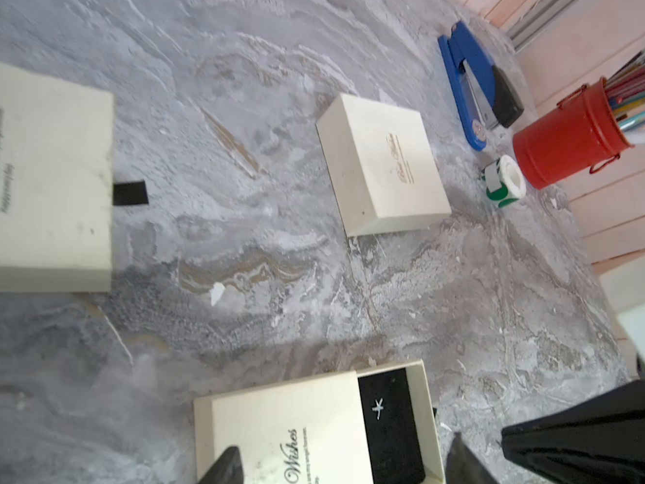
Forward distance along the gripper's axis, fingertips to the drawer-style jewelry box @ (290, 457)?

3.4 cm.

